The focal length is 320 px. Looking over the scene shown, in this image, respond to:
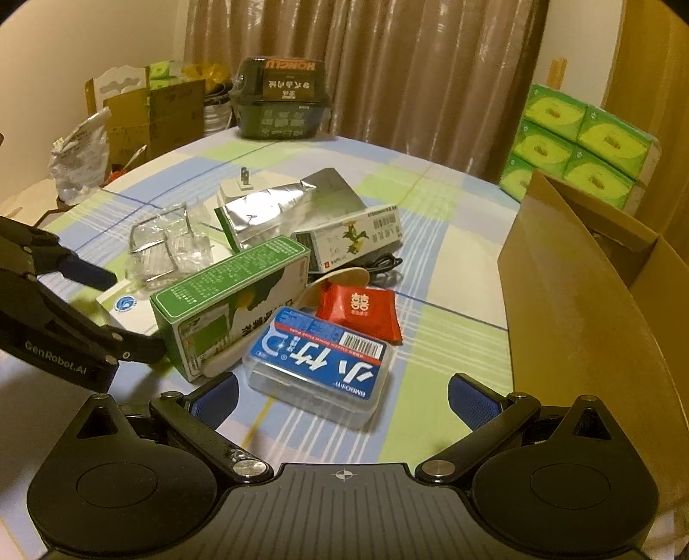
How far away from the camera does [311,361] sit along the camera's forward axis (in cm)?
18.6

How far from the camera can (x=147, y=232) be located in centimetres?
22.1

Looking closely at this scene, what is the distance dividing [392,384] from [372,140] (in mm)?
1444

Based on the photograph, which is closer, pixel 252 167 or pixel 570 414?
pixel 570 414

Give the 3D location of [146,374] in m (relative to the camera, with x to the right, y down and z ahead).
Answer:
(-0.135, 0.052, 0.189)

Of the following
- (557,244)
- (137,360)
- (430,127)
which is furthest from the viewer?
(430,127)

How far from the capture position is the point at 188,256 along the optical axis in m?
0.230

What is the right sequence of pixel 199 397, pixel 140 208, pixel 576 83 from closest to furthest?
pixel 199 397 < pixel 140 208 < pixel 576 83

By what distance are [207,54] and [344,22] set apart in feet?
2.751

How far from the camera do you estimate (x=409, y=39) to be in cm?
106.9

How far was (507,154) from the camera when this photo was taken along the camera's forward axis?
122.9cm

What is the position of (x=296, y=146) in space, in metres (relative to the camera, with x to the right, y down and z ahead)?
(-0.090, -0.294, 0.572)

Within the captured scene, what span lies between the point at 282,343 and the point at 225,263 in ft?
0.215

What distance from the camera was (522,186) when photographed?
1.749ft

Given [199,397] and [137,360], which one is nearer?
[199,397]

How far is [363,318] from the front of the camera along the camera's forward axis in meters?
0.243

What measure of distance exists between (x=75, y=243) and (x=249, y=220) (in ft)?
0.773

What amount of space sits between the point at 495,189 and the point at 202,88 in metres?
1.251

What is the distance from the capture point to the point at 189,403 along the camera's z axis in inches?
3.52

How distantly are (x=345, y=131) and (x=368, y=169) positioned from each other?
1.046 metres

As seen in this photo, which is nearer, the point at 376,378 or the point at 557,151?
the point at 376,378

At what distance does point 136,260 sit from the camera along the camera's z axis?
21.3 centimetres

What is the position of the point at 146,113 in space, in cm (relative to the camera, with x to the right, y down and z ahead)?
(-69.5, -65.3, 84.6)
